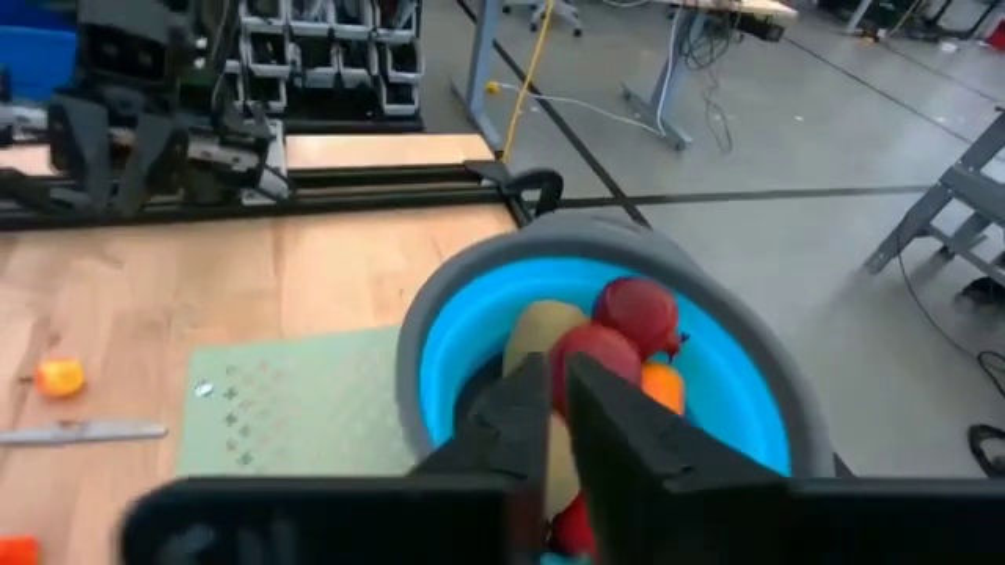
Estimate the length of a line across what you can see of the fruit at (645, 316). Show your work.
Real span ~ 5.3 cm
Opposite edges: (605, 286), (681, 344)
Apparent span = sqrt((681 - 605)**2 + (344 - 286)**2) = 96 px
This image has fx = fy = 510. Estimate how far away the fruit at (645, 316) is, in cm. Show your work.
Depth = focal length * real span / apparent span = 510 * 5.3 / 96 = 28.2 cm
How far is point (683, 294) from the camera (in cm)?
30.3
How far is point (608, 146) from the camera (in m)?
2.844
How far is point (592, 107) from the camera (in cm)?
317.5
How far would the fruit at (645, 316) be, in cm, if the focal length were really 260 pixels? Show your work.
Depth = focal length * real span / apparent span = 260 * 5.3 / 96 = 14.4 cm
